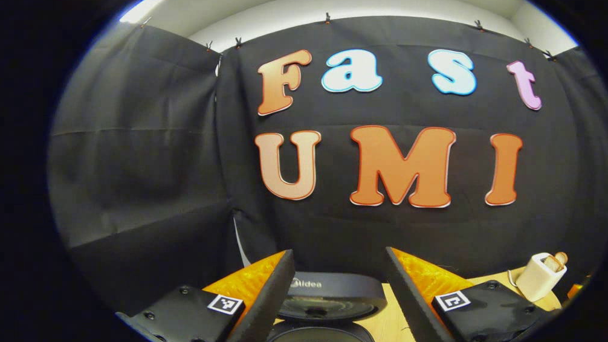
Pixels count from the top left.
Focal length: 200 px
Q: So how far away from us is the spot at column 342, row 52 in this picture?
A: 61.3 cm
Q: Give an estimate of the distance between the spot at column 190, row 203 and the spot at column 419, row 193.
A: 91.1 cm
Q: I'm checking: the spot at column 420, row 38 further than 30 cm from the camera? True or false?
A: true
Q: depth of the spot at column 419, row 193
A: 53.2 cm
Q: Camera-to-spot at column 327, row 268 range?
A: 73.3 cm
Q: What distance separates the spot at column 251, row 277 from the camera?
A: 10.0 cm
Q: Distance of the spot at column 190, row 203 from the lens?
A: 74.9 cm
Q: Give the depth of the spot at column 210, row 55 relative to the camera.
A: 85.1 cm
